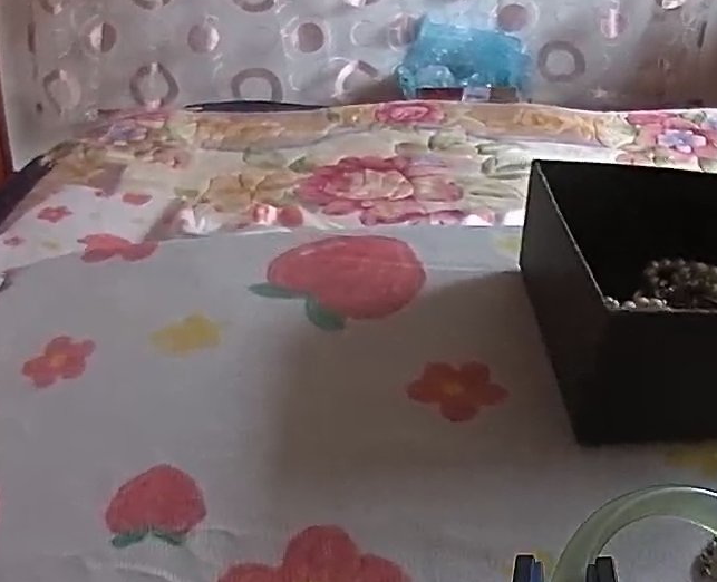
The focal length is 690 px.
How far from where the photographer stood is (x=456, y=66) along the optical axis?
6.488ft

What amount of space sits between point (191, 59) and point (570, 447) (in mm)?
2043

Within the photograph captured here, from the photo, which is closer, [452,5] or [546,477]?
[546,477]

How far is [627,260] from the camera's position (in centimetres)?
31.5

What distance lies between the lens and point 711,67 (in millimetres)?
1998

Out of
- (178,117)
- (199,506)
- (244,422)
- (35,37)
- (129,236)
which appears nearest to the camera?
(199,506)

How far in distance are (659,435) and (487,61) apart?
1.919 m

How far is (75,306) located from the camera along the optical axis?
1.061 feet

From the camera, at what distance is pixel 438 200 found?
1.074 metres

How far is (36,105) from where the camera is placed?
6.656 ft

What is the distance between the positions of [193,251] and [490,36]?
185.4 cm

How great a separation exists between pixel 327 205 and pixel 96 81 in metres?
1.367

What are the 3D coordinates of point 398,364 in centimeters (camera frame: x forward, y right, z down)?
(27.0, 1.6, 2.9)

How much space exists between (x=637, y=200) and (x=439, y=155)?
961 millimetres

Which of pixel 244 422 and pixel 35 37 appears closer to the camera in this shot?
pixel 244 422

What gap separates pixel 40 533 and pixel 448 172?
1.048 metres

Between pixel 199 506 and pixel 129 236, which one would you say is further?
pixel 129 236

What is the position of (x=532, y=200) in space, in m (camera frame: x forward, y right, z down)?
(0.295, 0.075, -0.041)

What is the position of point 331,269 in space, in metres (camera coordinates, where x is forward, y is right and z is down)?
(0.334, -0.013, -0.011)

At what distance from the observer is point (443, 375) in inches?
10.32

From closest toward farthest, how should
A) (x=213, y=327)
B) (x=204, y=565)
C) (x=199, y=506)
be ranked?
1. (x=204, y=565)
2. (x=199, y=506)
3. (x=213, y=327)

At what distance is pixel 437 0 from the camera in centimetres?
197.2

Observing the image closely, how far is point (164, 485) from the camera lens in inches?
8.71
